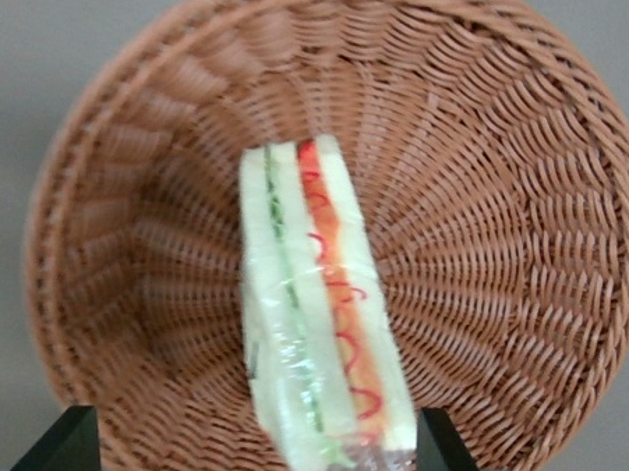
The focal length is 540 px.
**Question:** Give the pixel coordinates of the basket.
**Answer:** (522, 180)

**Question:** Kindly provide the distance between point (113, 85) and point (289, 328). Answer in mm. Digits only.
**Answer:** 120

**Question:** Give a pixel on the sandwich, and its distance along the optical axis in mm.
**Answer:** (320, 321), 209 millimetres

